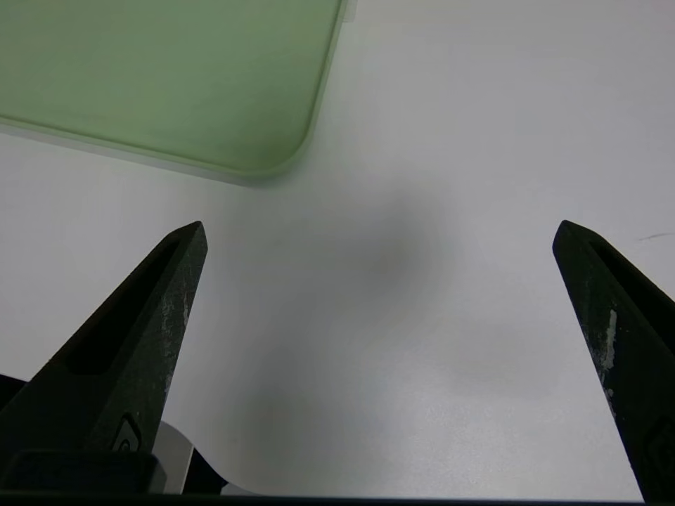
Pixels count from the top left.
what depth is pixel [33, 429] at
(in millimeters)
62 millimeters
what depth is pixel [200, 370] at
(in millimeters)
254 millimeters
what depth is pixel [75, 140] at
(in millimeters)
274 millimeters
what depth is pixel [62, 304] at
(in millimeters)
263 millimeters
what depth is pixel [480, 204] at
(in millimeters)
255 millimeters
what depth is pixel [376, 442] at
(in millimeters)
244 millimeters
